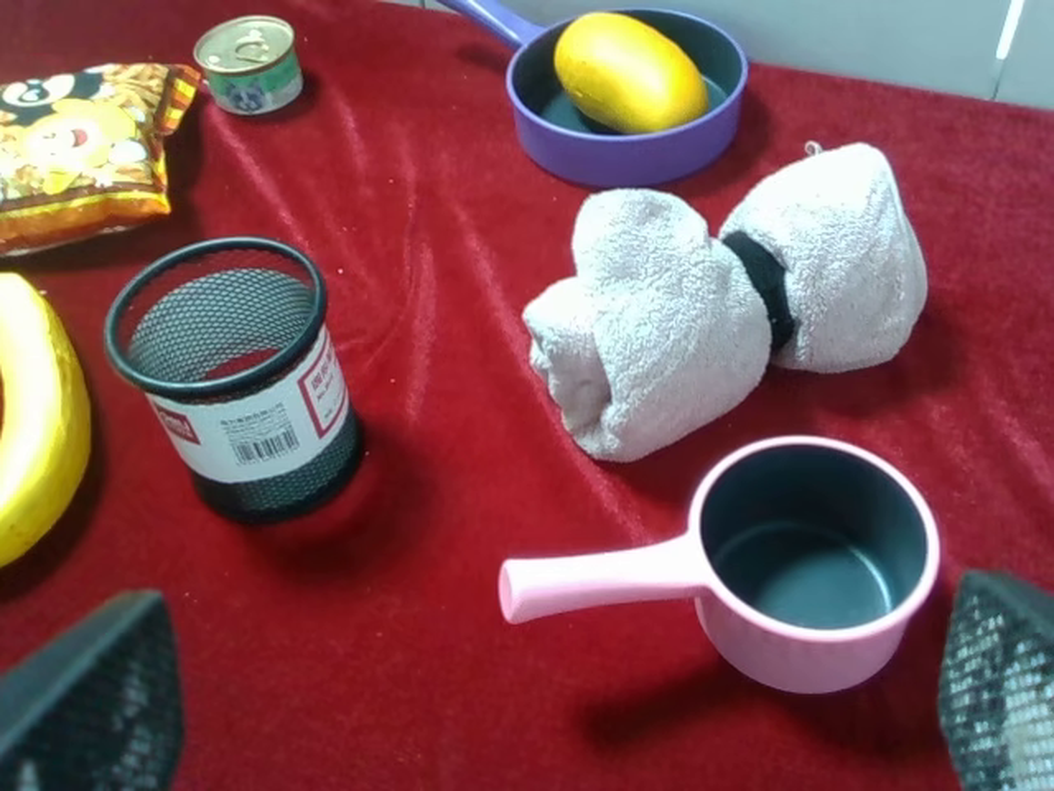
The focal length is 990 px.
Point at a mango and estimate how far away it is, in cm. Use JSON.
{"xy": [628, 78], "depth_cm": 58.3}
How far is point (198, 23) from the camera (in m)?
0.758
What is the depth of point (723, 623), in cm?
37.0
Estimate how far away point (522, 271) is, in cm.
55.2
